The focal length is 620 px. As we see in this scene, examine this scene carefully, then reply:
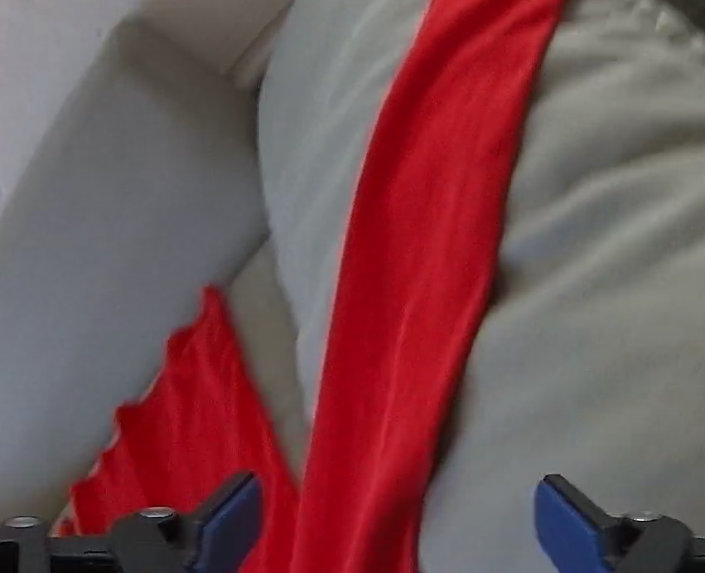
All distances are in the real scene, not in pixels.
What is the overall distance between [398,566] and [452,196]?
157 mm

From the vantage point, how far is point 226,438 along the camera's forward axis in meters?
0.477

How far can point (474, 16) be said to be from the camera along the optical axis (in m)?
0.279

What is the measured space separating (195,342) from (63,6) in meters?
0.399

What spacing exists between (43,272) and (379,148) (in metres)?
0.502

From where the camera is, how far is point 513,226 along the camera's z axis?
226mm

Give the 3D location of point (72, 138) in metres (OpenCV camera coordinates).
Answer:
(-0.284, -0.153, 0.572)

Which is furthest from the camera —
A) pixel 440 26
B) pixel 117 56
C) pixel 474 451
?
pixel 117 56

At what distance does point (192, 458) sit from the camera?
0.512 metres

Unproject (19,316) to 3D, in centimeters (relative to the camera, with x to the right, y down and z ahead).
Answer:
(-39.9, 2.6, 66.6)

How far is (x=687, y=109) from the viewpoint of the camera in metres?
0.196

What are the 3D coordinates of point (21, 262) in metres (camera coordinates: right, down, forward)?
(-0.376, -0.035, 0.636)

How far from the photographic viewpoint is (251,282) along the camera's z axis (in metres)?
0.566

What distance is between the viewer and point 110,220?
0.603 metres

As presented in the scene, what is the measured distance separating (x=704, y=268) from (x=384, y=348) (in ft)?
0.491

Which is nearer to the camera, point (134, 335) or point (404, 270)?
point (404, 270)

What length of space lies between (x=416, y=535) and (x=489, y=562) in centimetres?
4.6

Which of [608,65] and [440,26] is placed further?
[440,26]

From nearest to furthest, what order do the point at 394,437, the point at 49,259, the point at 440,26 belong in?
the point at 394,437, the point at 440,26, the point at 49,259

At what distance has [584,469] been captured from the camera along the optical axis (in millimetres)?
166

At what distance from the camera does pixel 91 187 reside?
591mm

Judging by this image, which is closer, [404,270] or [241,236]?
[404,270]

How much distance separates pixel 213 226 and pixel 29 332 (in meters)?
0.288
